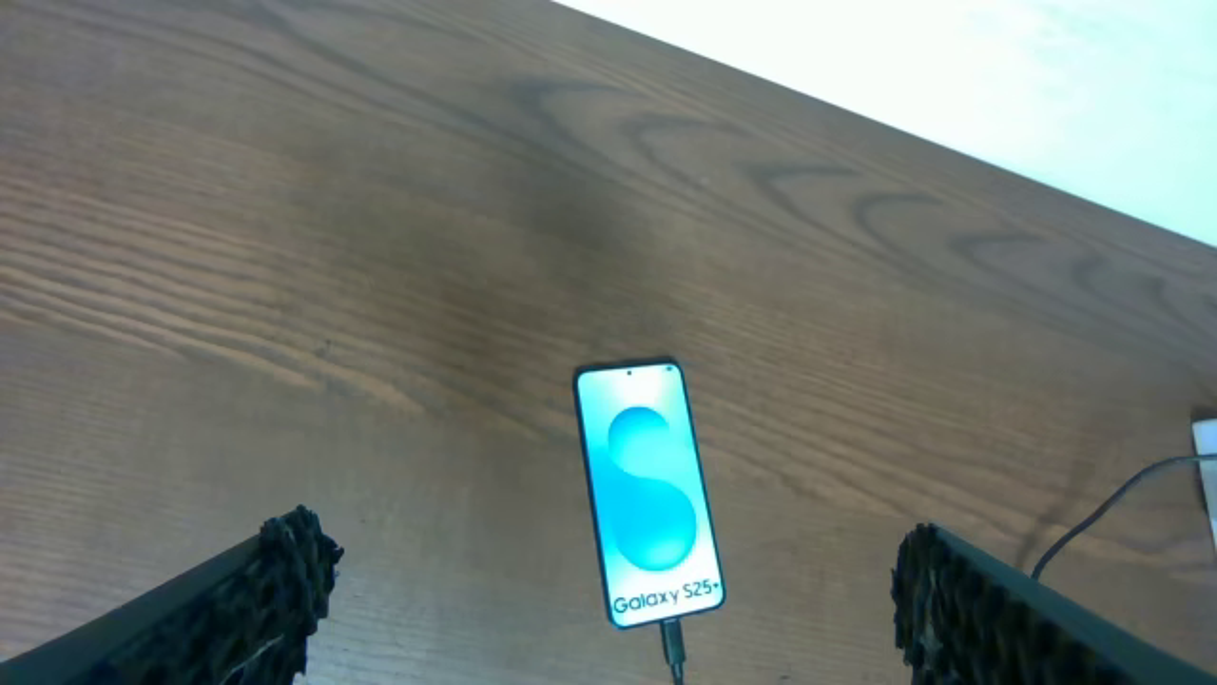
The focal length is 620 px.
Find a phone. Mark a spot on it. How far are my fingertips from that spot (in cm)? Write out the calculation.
Where the fingertips would meet: at (607, 561), depth ≈ 9.5 cm
Phone: at (660, 569), depth ≈ 37.6 cm
Ahead = object depth - fingertip depth = 37.6 - 9.5 = 28.1 cm
Right of the fingertips ≈ 3.0 cm
Down from the fingertips ≈ 10.4 cm
Distance = √(ahead² + right² + down²) = √(28.1² + 3.0² + 10.4²) = 30.1 cm
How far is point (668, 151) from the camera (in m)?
0.483
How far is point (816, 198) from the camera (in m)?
0.511
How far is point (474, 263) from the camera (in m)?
0.411
